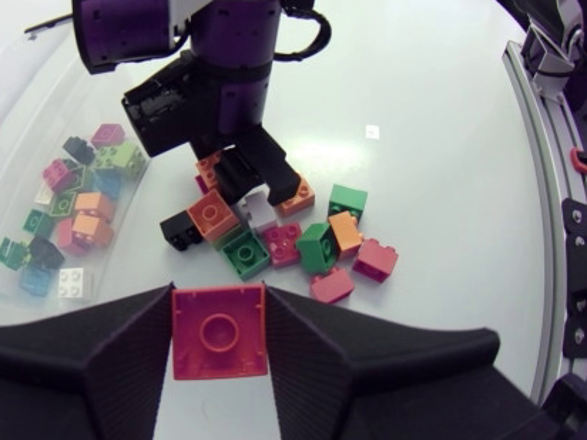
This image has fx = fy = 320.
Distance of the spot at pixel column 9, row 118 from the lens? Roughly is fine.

roughly 16 inches

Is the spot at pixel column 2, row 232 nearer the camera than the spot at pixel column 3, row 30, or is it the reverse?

the spot at pixel column 2, row 232

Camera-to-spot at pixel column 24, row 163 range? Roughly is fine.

roughly 6 inches

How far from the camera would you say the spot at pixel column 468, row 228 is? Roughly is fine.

roughly 12 inches

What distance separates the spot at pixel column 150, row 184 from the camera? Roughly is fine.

roughly 13 inches

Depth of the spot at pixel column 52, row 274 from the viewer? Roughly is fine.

roughly 8 inches

